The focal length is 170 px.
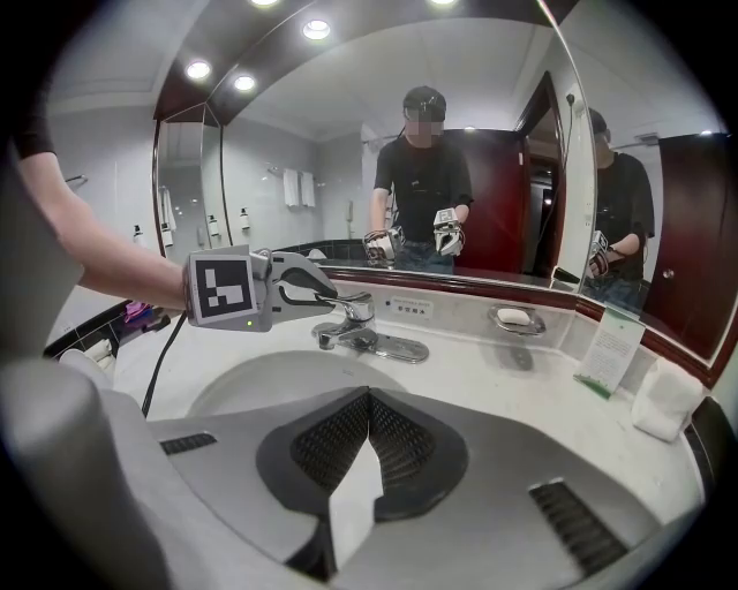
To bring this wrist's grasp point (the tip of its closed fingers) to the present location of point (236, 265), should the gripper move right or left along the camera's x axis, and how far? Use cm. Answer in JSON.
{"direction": "left", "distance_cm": 12.3}

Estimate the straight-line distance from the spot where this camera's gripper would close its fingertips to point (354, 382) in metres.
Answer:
0.188

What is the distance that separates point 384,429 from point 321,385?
21.1 cm

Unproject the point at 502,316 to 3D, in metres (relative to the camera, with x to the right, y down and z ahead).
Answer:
(0.232, 0.032, 0.265)

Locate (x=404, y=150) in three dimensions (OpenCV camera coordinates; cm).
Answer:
(17.6, -78.1, 74.7)

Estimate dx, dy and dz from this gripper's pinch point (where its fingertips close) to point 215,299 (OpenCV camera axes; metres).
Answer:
(-0.132, -0.053, 0.019)

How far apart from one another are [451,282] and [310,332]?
33.8 cm

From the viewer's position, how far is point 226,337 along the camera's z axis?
1.258 ft

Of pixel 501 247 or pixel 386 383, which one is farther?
pixel 501 247

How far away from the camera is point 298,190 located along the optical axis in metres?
1.432

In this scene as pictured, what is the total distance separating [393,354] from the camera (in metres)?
0.322

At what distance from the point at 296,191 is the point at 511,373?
1.896 metres

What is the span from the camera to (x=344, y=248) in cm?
197.2

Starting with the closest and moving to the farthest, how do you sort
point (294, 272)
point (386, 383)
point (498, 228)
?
point (294, 272) < point (386, 383) < point (498, 228)

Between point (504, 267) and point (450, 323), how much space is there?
1.419 meters

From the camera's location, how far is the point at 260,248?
130.7cm

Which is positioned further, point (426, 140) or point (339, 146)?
point (339, 146)

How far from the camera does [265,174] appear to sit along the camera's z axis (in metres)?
1.164

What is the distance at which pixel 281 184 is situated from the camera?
1.320 m

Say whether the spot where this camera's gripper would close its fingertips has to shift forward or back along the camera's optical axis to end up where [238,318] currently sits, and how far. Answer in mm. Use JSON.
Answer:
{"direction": "forward", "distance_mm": 39}

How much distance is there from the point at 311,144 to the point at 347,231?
1.054 metres

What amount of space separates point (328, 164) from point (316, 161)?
0.133 m

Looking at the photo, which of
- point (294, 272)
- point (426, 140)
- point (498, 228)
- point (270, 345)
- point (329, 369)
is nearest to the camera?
point (294, 272)

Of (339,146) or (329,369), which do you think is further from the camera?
(339,146)

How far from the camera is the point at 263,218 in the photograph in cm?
126.2

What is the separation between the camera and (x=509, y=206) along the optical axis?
1.103 m

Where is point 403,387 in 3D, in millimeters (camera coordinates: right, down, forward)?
(51, 141, 256)
